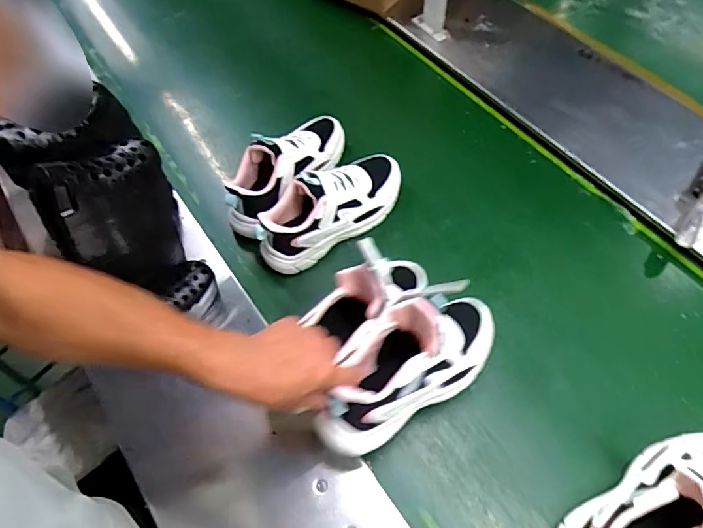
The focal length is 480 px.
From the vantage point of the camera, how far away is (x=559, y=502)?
577mm

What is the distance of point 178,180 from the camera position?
87.3 centimetres

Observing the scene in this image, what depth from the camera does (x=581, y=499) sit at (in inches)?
22.62

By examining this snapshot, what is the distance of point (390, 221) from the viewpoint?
2.539ft

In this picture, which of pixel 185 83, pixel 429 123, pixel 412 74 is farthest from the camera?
pixel 185 83

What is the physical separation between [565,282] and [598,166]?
0.899 ft

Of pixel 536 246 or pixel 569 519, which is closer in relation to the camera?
pixel 569 519

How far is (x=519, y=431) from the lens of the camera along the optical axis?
2.064 ft

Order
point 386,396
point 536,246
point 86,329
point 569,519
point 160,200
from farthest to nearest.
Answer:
point 536,246 → point 160,200 → point 569,519 → point 386,396 → point 86,329

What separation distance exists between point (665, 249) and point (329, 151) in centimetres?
55.7

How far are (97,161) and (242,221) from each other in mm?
250

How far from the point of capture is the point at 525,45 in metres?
0.95

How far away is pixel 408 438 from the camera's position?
0.62m

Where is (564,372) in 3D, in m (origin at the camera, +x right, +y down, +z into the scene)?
(0.300, 0.152, 0.671)

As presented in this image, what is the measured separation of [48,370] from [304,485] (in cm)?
122.0

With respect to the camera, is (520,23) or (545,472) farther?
(520,23)

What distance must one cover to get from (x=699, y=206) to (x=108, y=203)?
2.626 feet

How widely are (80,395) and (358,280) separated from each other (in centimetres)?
102.4

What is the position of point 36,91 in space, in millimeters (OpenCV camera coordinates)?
(-575, -316, 872)

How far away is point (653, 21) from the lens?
2018 millimetres

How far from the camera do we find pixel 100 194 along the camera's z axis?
527mm

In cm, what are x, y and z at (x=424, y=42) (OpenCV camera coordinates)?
(15.4, -46.8, 101.0)

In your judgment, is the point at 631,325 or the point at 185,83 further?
the point at 185,83
